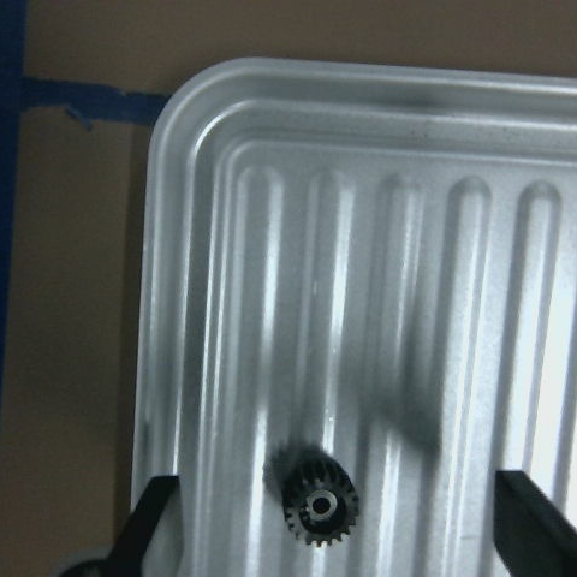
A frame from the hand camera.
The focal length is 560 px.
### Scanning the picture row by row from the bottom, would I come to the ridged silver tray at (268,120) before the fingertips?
no

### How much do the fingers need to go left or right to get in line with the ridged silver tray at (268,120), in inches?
0.7in left

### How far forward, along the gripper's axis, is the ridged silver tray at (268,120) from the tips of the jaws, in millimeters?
11mm

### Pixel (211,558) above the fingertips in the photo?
no

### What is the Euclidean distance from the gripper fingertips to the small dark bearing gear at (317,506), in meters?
0.007m

